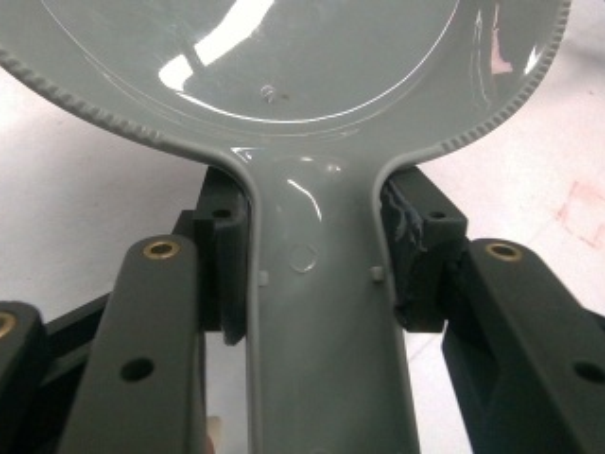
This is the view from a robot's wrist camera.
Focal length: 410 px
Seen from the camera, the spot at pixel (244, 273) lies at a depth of 8.5 cm.
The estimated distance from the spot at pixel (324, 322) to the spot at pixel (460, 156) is 19.6 cm.
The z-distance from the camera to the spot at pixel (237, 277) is 8.2 cm.
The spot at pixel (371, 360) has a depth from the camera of 8.4 cm.
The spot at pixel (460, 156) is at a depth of 24.9 cm.
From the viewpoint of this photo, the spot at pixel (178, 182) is 19.3 cm away.
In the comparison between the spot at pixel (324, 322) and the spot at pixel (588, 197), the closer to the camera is the spot at pixel (324, 322).
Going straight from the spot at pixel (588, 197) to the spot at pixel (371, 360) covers 23.8 cm.
